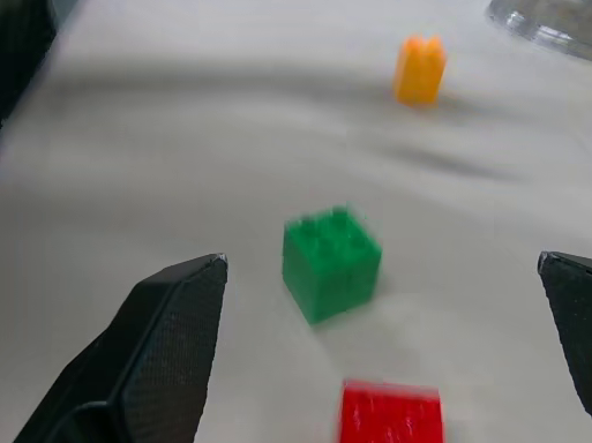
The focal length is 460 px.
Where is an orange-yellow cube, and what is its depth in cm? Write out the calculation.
Location: (420, 67)
Edges: (416, 104), (424, 37)
Size in the image = sqrt((424 - 416)^2 + (104 - 37)^2) = 67 px
Actual size ≈ 4.7 cm
Distance = focal length * actual size / size in the image = 460 * 4.7 / 67 = 32.3 cm
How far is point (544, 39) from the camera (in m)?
0.483
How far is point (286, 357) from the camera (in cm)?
17.8
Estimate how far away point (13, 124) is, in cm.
27.3
